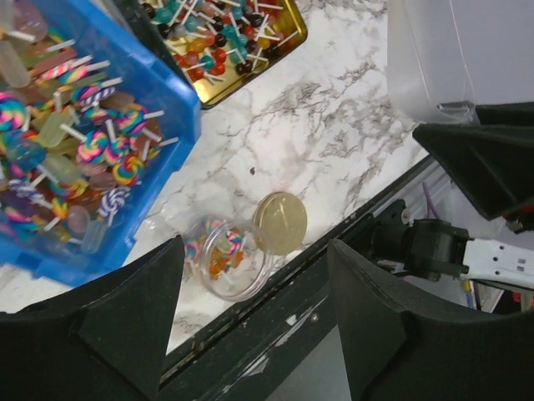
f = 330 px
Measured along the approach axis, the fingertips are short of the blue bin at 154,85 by 12.8 centimeters.
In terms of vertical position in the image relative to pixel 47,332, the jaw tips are further up.
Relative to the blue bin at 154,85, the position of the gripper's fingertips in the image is lower.
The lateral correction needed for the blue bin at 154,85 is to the left.
